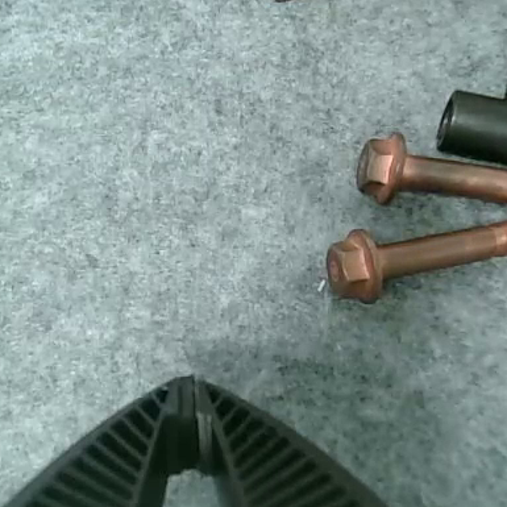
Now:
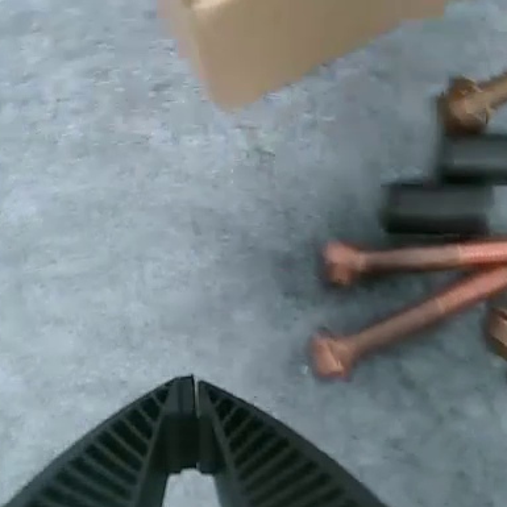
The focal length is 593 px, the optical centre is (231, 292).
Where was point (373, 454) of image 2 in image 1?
[386, 403]
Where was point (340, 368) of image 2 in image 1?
[369, 277]
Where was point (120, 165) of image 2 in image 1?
[144, 27]
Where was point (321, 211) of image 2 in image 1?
[369, 118]
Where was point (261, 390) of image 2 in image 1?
[259, 301]
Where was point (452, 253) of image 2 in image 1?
out of view
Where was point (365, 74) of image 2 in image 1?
out of view
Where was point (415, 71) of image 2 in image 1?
[494, 4]
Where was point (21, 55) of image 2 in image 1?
out of view
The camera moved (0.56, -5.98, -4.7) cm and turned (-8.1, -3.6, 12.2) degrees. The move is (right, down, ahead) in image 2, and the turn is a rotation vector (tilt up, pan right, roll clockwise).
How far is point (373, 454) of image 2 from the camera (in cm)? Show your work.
In image 1: (386, 403)
Lens distortion: small
Corrected for the turn = (386, 403) rotated by (8.1, 3.6, -12.2) degrees = (435, 281)
Parallax in y = 281 - 454 = -173 px
Pixels from centre = 281 - 292 = -11 px
Depth = (focal length × move down - pixels from centre × move ahead) / parallax = (593 × (-5.98) - (-11) × (-4.7)) / (-173) = (-3546.14 - 51.7) / (-173) = -3597.84 / (-173) = 20.8 cm
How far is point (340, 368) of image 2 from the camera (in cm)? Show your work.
In image 1: (369, 277)
Lens distortion: small
Corrected for the turn = (369, 277) rotated by (8.1, 3.6, -12.2) degrees = (396, 158)
Parallax in y = 158 - 368 = -210 px
Pixels from centre = 158 - 292 = -134 px
Depth = (focal length × move down - pixels from centre × move ahead) / parallax = (593 × (-5.98) - (-134) × (-4.7)) / (-210) = (-3546.14 - 629.8) / (-210) = -4175.94 / (-210) = 19.9 cm
